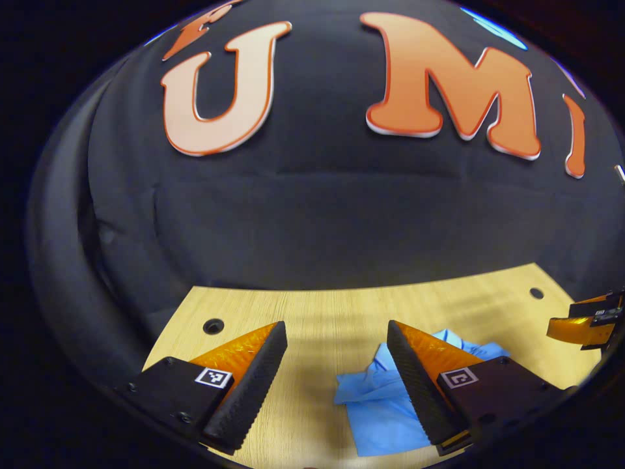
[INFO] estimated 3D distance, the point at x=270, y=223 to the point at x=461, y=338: 18.7 inches.
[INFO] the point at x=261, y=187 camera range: 14.4 inches.
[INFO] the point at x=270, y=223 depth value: 15.9 inches.
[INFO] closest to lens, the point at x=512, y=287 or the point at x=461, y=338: The point at x=461, y=338.
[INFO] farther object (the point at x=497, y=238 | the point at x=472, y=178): The point at x=497, y=238.
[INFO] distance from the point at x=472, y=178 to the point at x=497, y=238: 7.7 inches.
